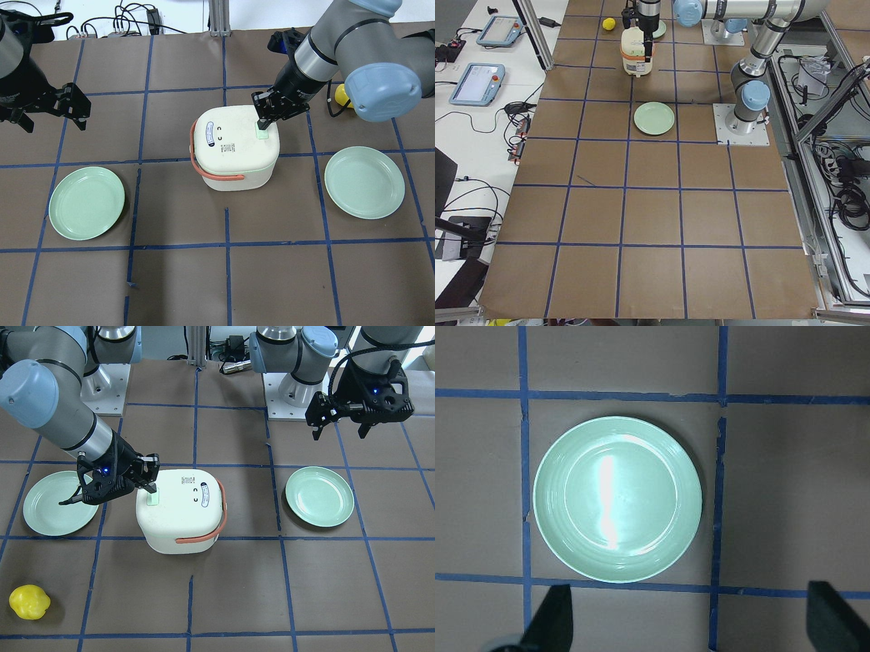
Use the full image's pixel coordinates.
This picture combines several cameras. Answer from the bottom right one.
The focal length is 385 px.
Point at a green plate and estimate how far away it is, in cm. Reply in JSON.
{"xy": [617, 498], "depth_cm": 48.1}
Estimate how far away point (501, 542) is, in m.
0.50
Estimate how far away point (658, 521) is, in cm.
48.1
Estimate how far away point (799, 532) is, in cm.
47.9
